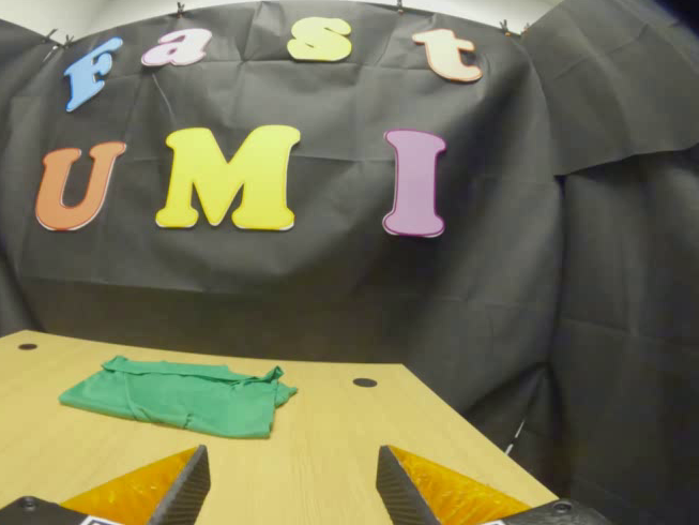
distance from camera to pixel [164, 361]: 0.632m.
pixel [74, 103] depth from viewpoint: 0.738m.
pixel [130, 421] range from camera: 0.376m.
